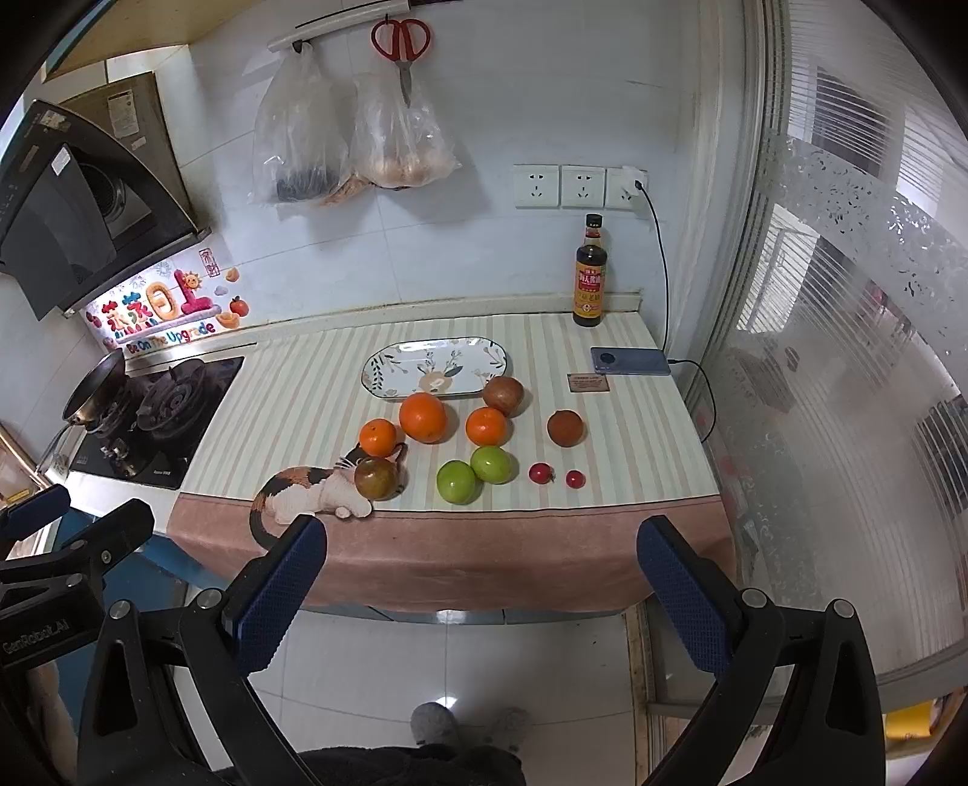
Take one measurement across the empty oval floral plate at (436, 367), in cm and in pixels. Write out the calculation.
Actual size ≈ 29.5 cm
Edge pixels: (361, 373), (511, 364)
Size in the image = √((511 - 361)² + (373 - 364)²) = 150 px
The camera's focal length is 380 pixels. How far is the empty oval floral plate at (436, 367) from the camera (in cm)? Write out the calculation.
Distance = focal length · actual size / size in the image = 380 · 29.5 / 150 = 74.7 cm
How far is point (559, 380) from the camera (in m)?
0.69
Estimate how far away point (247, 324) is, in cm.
85.5
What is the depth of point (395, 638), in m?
1.06
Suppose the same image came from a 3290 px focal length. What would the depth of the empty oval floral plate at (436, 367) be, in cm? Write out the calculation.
Distance = focal length · actual size / size in the image = 3290 · 29.5 / 150 = 647.0 cm
